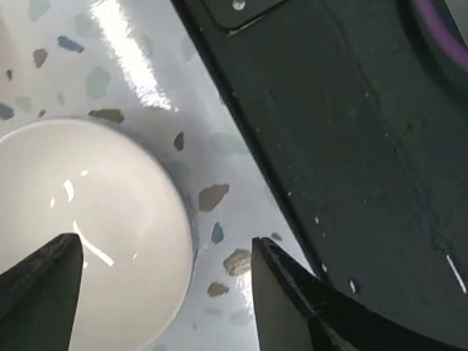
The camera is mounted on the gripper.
- Would the NumPy slice img[:, img.shape[1] // 2:] include the white bowl at (x=60, y=176)?
- No
- One statement says the white bowl at (x=60, y=176) is right of the image centre; another says it is left. Which should be rejected, the first or the second?
- The first
